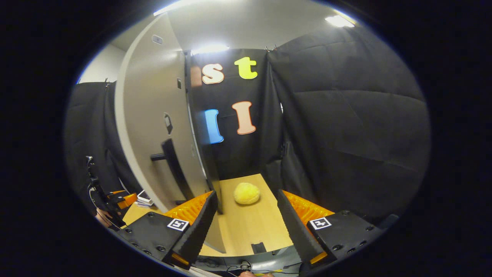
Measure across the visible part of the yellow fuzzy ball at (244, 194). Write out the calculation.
Real size ≈ 15.8 cm
Opposite edges: (233, 194), (260, 194)
Size in the image = 260 − 233 = 27 px
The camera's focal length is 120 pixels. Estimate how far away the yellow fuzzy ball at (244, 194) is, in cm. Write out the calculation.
Depth = focal length × real size / size in the image = 120 × 15.8 / 27 = 70.2 cm
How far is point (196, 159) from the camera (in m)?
0.406
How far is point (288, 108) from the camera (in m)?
0.835
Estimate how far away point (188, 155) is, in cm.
32.2
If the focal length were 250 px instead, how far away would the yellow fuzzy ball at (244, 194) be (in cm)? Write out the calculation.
Depth = focal length × real size / size in the image = 250 × 15.8 / 27 = 146.3 cm
